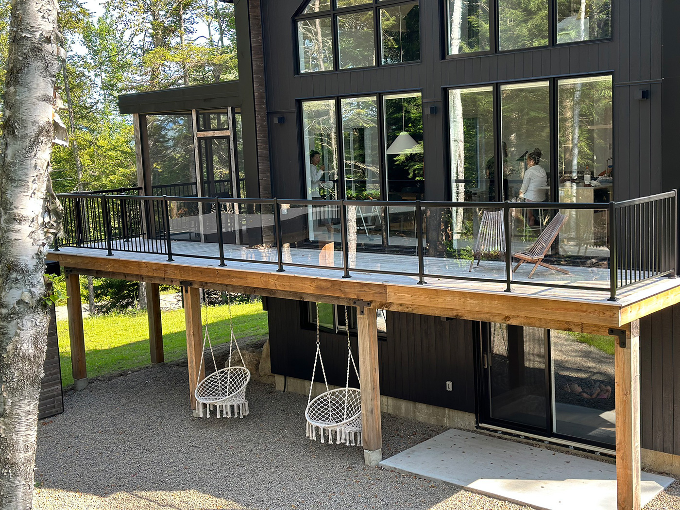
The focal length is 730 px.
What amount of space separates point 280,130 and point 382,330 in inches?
143

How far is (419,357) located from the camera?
10.8m

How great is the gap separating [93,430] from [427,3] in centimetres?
795

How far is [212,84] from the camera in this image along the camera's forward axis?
12.5 metres

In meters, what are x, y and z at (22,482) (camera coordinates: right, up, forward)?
(-2.19, -1.57, 5.05)

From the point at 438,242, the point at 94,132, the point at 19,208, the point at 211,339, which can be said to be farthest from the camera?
the point at 94,132

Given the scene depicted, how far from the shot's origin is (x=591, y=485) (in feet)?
27.0

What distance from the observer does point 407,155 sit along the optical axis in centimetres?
1052

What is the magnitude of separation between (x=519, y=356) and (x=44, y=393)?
7.49 m

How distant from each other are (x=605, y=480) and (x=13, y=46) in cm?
741

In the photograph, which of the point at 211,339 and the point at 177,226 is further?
the point at 211,339

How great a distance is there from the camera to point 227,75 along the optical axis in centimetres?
2989

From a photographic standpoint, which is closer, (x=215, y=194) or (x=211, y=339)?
(x=215, y=194)

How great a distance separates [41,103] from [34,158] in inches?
14.7

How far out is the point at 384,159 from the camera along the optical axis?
35.5 feet

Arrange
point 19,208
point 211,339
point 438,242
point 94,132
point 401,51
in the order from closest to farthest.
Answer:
point 19,208 → point 438,242 → point 401,51 → point 211,339 → point 94,132

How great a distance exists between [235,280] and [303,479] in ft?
9.39

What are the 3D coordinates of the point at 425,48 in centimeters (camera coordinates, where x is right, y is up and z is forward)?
(118, 285, 1010)

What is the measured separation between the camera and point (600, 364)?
9.03m

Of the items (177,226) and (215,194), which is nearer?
(177,226)

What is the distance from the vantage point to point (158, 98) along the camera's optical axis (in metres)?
13.2

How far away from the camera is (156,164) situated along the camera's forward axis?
13594 mm

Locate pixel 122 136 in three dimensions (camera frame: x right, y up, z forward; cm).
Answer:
(-864, 469, 2905)
